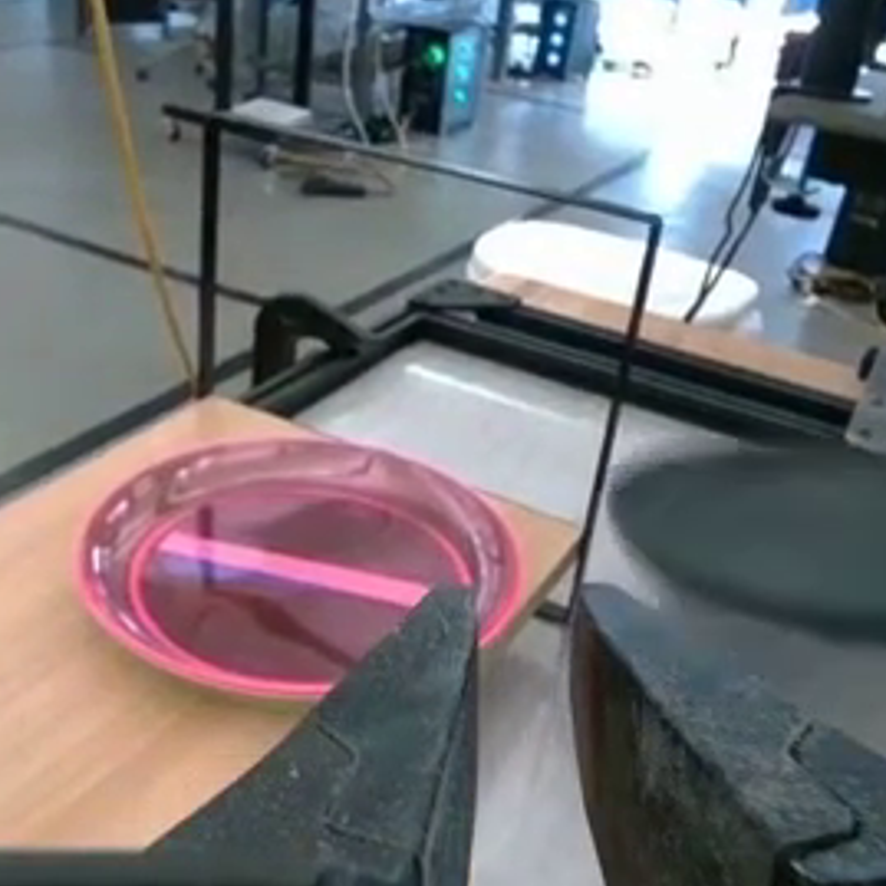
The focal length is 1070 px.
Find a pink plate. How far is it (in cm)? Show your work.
Pixel: (265, 551)
Edges: (80, 568), (518, 568)
Span in the image = 518 − 80 = 438 px
Physical span ≈ 15.4 cm
Depth = focal length × physical span / span in the image = 1070 × 15.4 / 438 = 37.6 cm
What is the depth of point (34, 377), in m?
2.439
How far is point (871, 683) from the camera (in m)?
0.456
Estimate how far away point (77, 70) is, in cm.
501.4
